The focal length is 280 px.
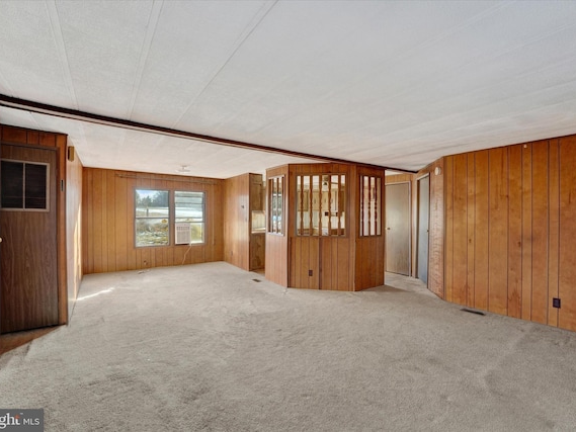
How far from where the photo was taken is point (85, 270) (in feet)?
20.2

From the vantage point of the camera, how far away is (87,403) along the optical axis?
2012 millimetres

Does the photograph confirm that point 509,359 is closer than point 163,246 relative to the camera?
Yes

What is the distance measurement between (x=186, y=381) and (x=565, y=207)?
14.2 feet

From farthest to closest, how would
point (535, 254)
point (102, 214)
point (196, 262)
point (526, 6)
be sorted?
1. point (196, 262)
2. point (102, 214)
3. point (535, 254)
4. point (526, 6)

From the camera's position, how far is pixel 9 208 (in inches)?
126

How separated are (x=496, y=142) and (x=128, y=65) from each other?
12.9 feet

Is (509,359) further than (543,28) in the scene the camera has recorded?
Yes

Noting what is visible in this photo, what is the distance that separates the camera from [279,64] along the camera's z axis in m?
1.67

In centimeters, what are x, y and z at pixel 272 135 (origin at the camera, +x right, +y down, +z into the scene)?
(-17, -91, 320)

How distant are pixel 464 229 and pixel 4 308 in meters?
5.85

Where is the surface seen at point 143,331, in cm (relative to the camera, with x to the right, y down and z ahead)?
(-162, 130, 323)

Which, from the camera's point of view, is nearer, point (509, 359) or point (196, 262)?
point (509, 359)

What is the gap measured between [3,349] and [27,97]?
2.37 meters

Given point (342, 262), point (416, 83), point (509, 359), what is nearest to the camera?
point (416, 83)

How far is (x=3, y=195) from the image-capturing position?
316 centimetres

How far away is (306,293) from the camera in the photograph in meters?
4.73

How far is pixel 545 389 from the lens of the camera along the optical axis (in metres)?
2.09

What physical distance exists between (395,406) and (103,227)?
6.53 m

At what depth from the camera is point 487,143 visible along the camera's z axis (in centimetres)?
348

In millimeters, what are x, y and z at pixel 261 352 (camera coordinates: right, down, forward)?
(-248, 1308, 2715)

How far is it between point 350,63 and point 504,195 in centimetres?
329

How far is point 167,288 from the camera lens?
502cm
